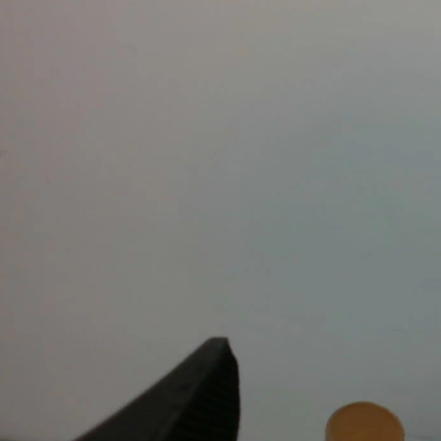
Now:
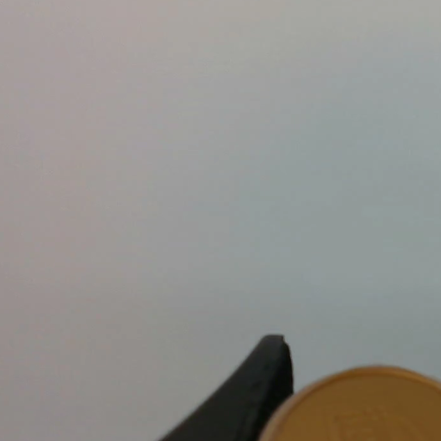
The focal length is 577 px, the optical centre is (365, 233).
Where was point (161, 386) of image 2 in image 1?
[231, 283]
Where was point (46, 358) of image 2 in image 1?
[140, 251]
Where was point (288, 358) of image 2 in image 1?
on the gripper
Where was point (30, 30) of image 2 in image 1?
out of view
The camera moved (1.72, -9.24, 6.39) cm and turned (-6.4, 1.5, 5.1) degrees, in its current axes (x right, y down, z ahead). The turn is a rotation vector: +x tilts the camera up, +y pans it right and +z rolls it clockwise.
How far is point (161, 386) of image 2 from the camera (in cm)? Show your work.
Same point in image 1: (231, 283)
Lens distortion: small
With the camera's turn undone = (231, 283) rotated by (6.4, -1.5, -5.1) degrees = (218, 231)
Disparity in y = 231 - 386 = -155 px
Pixels from centre = 231 - 233 = -2 px
Depth = (focal length * move down - pixels from centre * move ahead) / disparity = (577 * (-9.24) - (-2) * 6.39) / (-155) = (-5331.48 - (-12.78)) / (-155) = -5318.7 / (-155) = 34.3 cm
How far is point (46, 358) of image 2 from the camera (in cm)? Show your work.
Same point in image 1: (140, 251)
Lens distortion: small
With the camera's turn undone = (140, 251) rotated by (6.4, -1.5, -5.1) degrees = (122, 207)
Disparity in y = 207 - 358 = -151 px
Pixels from centre = 207 - 233 = -26 px
Depth = (focal length * move down - pixels from centre * move ahead) / disparity = (577 * (-9.24) - (-26) * 6.39) / (-151) = (-5331.48 - (-166.14)) / (-151) = -5165.34 / (-151) = 34.2 cm
